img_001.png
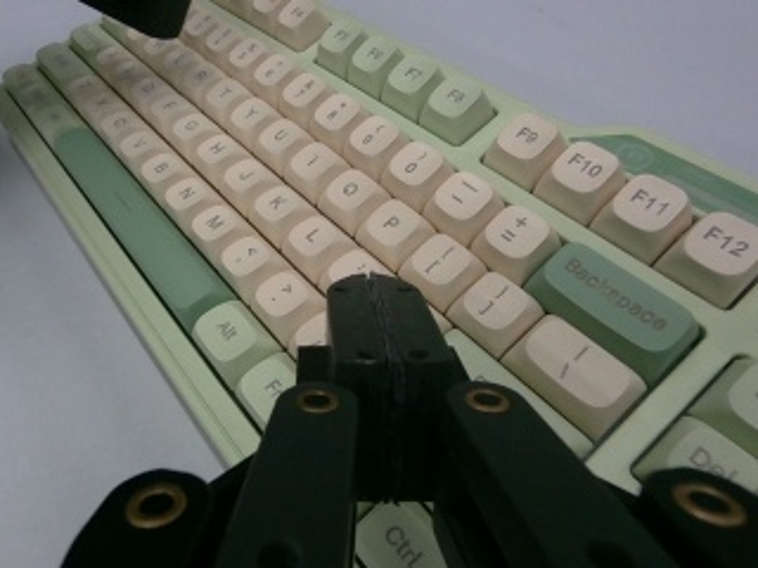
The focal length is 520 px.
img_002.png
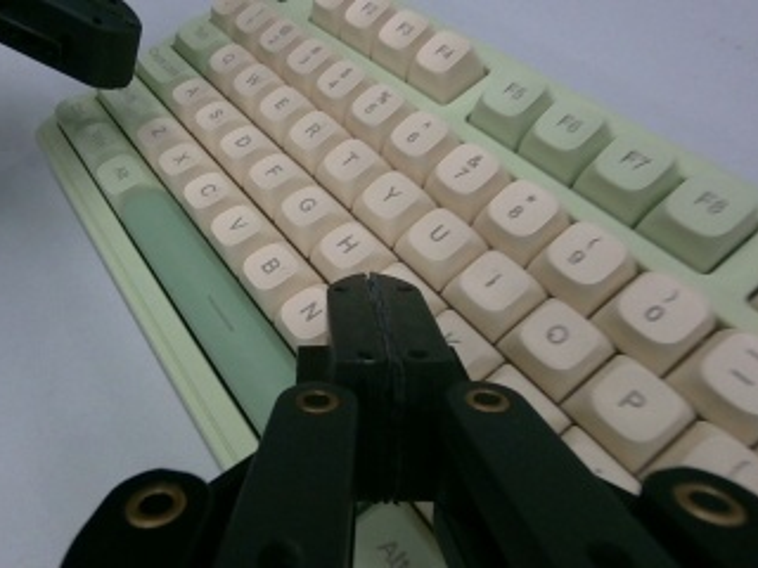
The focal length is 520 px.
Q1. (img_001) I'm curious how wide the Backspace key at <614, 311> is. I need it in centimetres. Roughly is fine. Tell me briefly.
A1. The Backspace key at <614, 311> is approximately 2 cm in width.

